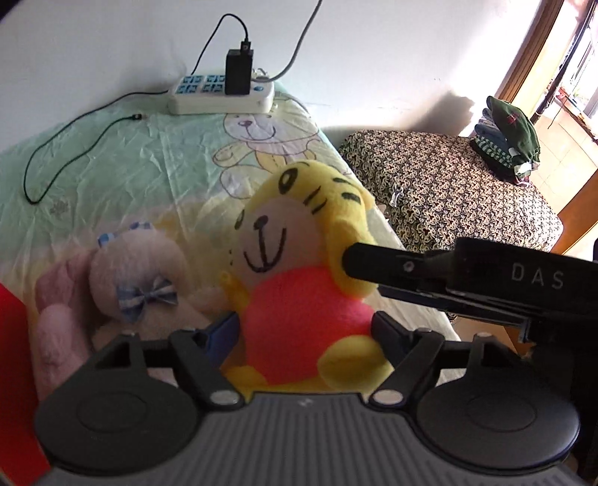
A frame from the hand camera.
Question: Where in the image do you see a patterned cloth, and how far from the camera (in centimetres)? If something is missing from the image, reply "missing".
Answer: 467,194, 62cm

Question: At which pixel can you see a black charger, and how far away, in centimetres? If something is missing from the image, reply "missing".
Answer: 239,73, 33cm

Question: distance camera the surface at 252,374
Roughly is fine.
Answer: Estimated at 16cm.

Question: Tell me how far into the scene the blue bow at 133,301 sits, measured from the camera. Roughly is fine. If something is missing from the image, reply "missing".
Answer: Estimated at 15cm.

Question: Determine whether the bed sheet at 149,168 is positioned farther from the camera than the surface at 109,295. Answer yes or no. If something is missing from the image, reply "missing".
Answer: yes

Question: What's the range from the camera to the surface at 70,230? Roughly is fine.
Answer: Roughly 22cm from the viewpoint.

